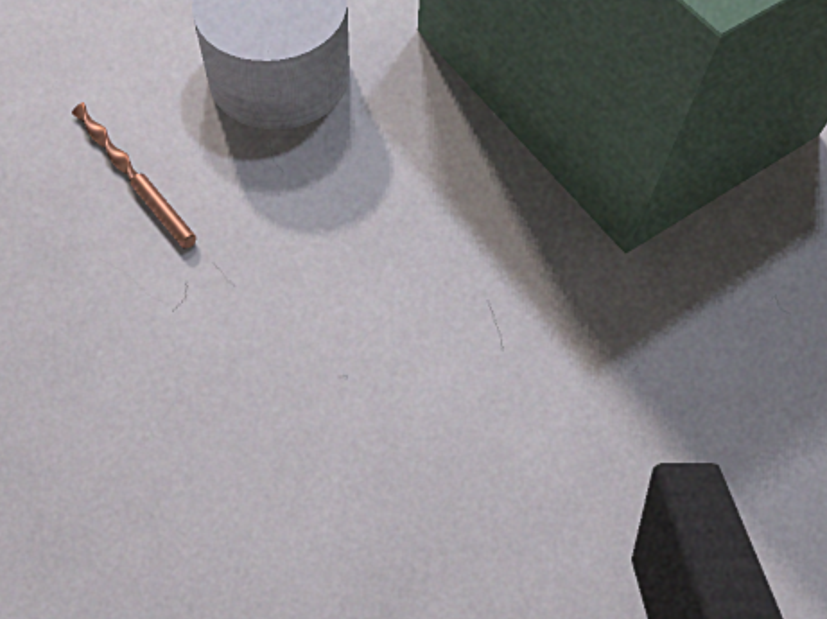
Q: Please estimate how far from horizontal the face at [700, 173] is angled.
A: roughly 90°
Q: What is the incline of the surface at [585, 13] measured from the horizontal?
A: roughly 90°
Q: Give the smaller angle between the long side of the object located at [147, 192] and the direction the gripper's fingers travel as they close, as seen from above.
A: roughly 51°
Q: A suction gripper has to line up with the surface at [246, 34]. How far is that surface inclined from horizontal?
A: roughly 0°
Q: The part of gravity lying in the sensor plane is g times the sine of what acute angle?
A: roughly 29°
